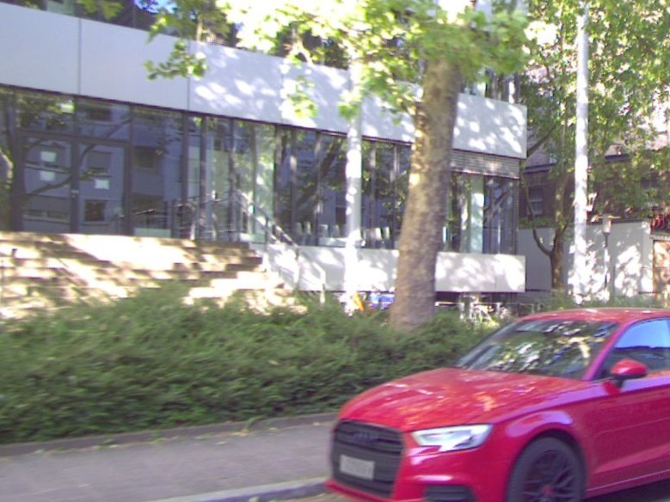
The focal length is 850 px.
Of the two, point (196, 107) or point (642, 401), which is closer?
point (642, 401)

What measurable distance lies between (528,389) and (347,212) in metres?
14.6

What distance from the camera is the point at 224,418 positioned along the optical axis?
8580 mm

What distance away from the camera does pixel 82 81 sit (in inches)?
820

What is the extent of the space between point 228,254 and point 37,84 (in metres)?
6.41

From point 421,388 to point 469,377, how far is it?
333 millimetres

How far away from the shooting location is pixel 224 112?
2242cm

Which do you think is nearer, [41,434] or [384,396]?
[384,396]

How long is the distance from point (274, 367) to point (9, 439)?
2484 mm

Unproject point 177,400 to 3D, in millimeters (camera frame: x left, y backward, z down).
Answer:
(1457, -8518, 1381)

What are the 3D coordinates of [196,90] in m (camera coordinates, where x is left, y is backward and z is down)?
(3.28, -22.10, -3.80)

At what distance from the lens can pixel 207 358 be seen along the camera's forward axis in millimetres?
9009

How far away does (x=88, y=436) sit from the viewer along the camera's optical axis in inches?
311

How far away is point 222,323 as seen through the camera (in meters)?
9.80

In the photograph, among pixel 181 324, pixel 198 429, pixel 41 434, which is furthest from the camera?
pixel 181 324

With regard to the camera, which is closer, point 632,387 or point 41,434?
point 632,387

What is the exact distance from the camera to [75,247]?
16.3 m

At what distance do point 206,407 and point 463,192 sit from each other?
1887cm

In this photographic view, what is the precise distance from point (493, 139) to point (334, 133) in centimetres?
511

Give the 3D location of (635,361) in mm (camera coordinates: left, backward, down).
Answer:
(-2043, -5555, 724)

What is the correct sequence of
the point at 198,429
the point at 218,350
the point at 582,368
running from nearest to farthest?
1. the point at 582,368
2. the point at 198,429
3. the point at 218,350

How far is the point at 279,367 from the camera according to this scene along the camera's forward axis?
29.7 feet

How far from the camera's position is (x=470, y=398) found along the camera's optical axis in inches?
207
